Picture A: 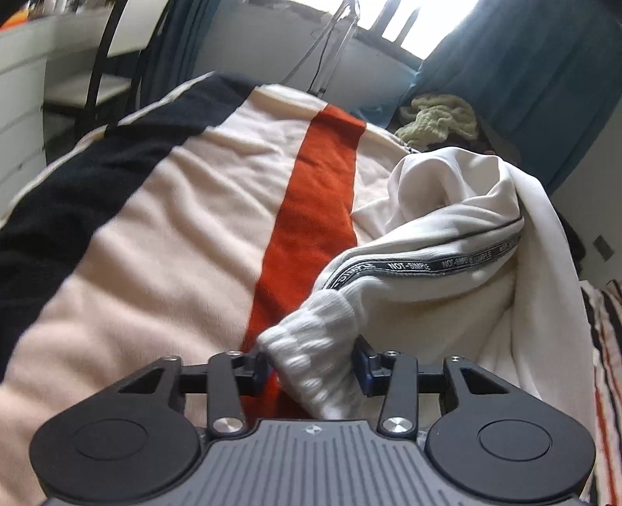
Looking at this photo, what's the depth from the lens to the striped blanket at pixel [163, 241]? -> 18.1 cm.
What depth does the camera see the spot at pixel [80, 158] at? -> 17.7 cm.
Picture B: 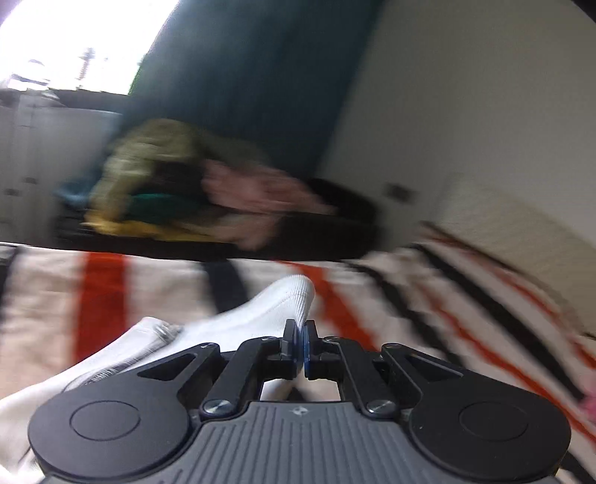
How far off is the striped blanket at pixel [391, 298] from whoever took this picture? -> 61.4 cm.
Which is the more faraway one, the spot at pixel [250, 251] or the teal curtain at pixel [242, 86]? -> The teal curtain at pixel [242, 86].
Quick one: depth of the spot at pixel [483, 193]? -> 109.1 cm.
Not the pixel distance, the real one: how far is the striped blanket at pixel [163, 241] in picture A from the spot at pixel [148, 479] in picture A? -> 16.9 cm.
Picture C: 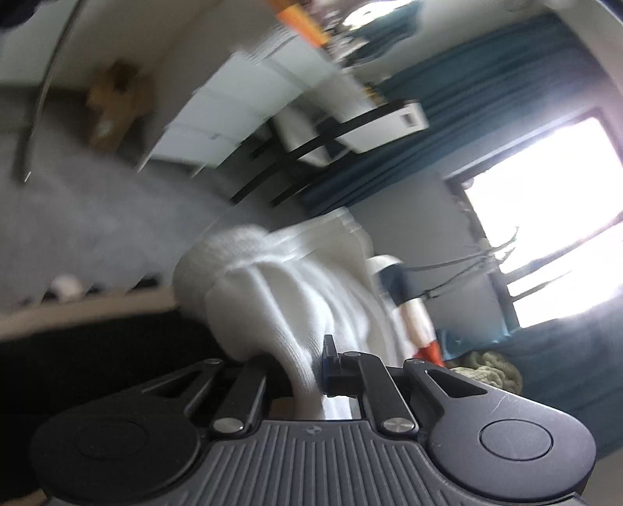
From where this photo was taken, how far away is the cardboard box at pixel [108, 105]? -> 75.2 cm.
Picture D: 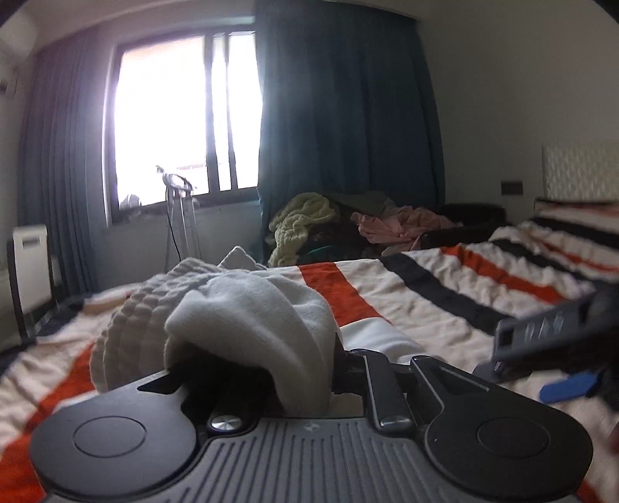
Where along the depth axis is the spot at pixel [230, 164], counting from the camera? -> 180.2 cm.
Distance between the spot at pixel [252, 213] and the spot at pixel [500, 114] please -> 174.0 cm.
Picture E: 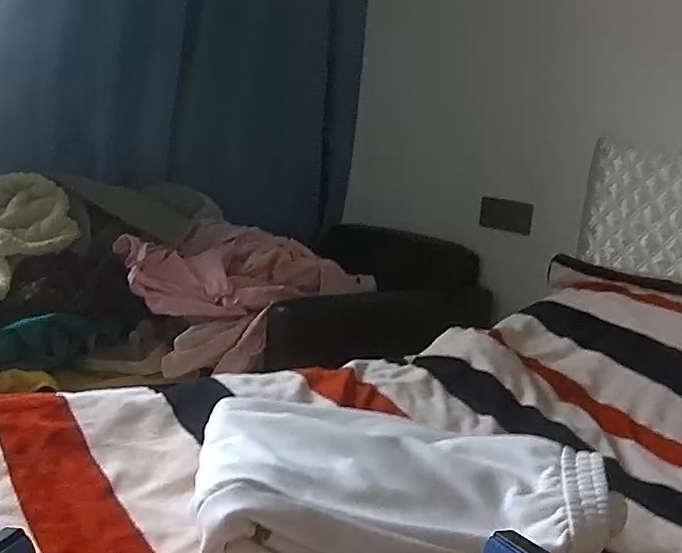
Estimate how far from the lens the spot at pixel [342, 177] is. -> 243.4 cm.
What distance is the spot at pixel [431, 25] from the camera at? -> 213.0 cm.
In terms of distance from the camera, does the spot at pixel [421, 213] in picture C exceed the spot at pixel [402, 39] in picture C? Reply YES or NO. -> YES.
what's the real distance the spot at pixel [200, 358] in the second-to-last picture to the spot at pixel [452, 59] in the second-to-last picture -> 244.3 cm.
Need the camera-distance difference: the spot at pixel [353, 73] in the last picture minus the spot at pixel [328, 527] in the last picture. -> 186.8 cm.
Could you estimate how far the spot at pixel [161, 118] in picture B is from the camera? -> 112.7 cm.
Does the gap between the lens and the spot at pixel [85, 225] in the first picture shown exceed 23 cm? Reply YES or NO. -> NO.
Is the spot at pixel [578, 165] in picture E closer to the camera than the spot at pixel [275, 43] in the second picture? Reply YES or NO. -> NO.
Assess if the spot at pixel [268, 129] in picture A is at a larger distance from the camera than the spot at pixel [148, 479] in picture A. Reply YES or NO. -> YES.
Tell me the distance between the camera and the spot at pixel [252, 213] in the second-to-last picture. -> 175.5 cm.
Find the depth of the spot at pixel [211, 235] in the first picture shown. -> 20.7 cm.
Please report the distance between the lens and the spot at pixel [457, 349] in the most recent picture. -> 109.3 cm.
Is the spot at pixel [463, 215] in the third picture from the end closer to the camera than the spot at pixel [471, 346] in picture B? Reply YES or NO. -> NO.
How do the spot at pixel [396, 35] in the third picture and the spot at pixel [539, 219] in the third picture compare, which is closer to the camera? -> The spot at pixel [396, 35] in the third picture.
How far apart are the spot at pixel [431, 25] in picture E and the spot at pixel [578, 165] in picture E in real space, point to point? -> 71.5 cm.
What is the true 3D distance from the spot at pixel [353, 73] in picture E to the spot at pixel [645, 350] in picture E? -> 155.9 cm.
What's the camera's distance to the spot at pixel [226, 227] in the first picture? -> 22.2 cm.
